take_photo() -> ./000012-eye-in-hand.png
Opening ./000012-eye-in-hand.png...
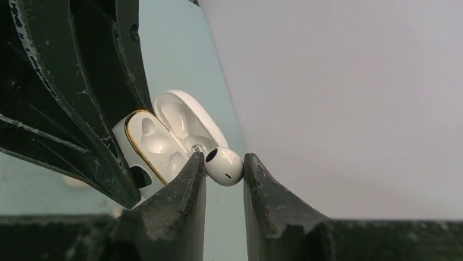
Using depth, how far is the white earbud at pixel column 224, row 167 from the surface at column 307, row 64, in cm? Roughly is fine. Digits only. 67
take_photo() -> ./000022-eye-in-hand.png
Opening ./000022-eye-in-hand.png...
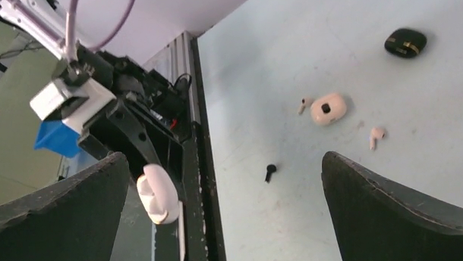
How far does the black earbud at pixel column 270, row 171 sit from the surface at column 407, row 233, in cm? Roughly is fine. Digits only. 45
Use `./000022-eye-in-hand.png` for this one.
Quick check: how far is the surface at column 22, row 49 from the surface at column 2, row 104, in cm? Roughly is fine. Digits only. 90
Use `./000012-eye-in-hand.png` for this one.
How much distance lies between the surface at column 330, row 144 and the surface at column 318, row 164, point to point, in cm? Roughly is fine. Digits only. 5
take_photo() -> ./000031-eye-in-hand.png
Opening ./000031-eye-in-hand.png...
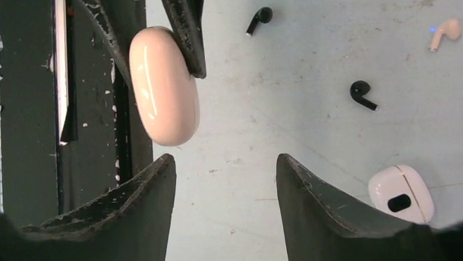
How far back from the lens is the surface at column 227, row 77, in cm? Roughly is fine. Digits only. 31
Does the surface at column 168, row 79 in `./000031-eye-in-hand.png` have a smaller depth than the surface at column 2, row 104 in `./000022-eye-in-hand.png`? yes
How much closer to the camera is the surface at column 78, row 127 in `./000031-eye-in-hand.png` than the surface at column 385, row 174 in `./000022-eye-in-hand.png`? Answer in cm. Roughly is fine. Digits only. 11
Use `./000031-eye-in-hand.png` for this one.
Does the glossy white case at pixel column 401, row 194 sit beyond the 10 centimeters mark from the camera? yes
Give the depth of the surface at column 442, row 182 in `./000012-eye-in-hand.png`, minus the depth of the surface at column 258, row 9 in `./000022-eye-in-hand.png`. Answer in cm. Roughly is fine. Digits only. -18
